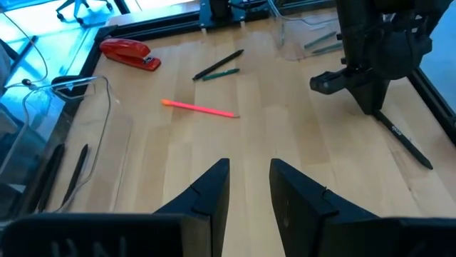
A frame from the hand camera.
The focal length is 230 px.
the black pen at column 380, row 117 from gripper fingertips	387 millimetres
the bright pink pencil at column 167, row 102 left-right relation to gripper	left
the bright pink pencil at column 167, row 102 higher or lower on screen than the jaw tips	higher
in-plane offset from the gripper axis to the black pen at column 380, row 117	right: 252 millimetres / down: 59 millimetres
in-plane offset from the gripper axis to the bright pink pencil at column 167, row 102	left: 150 millimetres / down: 59 millimetres
